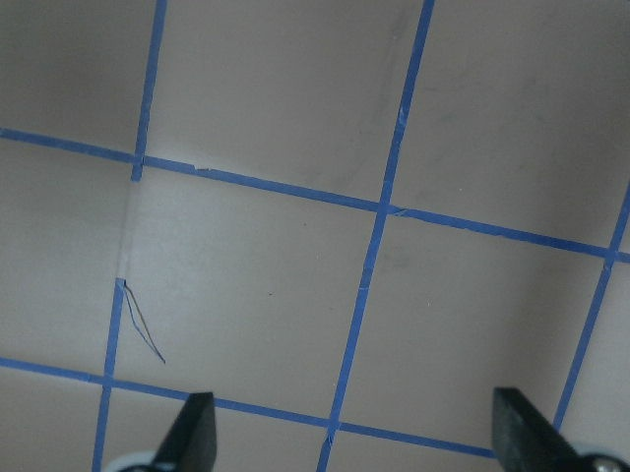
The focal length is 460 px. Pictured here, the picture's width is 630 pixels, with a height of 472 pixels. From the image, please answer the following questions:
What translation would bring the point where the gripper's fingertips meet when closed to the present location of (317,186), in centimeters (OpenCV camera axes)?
(-1.1, -10.7, 29.5)

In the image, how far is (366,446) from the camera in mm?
503

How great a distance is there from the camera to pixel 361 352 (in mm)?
484

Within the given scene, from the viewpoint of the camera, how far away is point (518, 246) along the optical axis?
18.26 inches

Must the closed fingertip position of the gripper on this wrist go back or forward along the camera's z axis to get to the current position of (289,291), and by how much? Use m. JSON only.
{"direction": "forward", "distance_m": 0.313}

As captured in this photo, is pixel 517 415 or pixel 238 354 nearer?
pixel 517 415

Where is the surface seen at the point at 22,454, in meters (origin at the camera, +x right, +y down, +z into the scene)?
(-0.330, 0.245, 0.507)

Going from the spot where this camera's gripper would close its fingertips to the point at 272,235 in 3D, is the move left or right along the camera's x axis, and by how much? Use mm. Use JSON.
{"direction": "left", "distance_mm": 57}

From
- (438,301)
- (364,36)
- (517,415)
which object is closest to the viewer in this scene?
(517,415)

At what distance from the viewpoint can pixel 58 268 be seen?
0.471m

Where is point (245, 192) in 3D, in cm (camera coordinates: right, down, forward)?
(-7.1, -4.4, 45.6)

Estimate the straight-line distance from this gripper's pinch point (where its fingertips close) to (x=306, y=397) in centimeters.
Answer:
35.4

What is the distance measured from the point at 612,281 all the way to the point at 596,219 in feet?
0.226

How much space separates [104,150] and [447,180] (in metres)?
0.339

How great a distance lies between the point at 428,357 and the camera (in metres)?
0.484

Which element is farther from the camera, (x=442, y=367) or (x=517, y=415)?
(x=442, y=367)

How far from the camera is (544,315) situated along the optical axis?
47.6cm

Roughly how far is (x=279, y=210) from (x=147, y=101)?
16.5 centimetres

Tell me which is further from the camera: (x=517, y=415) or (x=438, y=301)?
(x=438, y=301)

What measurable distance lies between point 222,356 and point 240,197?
0.561 ft

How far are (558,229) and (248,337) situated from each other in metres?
0.336

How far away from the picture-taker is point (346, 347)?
48.3cm

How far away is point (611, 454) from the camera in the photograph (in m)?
0.502

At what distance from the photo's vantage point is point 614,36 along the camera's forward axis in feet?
1.407

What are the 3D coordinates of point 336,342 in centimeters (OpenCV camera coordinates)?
(2.0, 11.3, 48.2)

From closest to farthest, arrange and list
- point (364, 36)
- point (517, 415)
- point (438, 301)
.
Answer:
1. point (517, 415)
2. point (364, 36)
3. point (438, 301)

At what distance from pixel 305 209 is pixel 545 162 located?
0.241m
